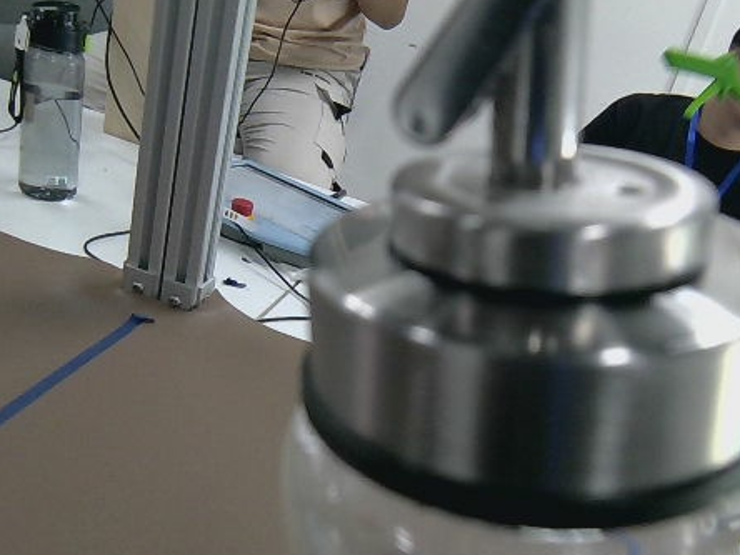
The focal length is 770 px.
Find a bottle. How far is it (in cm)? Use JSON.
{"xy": [52, 65], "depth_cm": 91.4}
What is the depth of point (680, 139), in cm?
149.5
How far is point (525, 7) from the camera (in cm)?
30.9
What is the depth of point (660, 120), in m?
1.524
